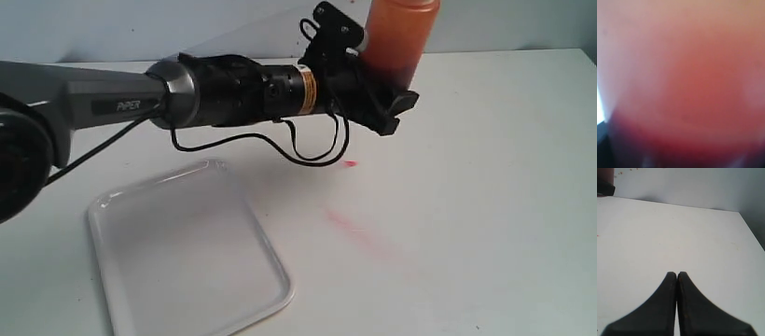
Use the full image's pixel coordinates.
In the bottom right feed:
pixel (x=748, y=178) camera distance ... 63 cm
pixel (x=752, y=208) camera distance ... 69 cm
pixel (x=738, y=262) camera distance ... 44 cm
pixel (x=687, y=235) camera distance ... 52 cm
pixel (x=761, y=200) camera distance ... 67 cm
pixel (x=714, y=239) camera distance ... 52 cm
